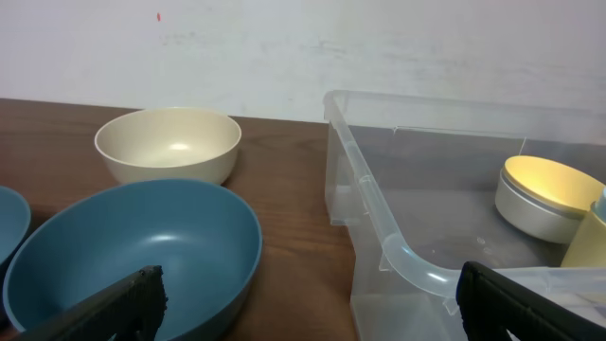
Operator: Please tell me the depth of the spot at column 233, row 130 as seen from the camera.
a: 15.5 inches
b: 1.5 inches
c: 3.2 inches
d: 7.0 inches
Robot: a
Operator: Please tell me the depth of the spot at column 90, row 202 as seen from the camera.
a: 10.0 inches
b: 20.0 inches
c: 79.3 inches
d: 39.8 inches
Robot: a
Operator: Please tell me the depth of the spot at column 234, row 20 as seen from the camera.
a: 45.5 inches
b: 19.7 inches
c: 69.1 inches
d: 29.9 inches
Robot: b
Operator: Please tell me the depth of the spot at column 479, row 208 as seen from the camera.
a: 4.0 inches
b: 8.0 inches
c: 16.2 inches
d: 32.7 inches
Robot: c
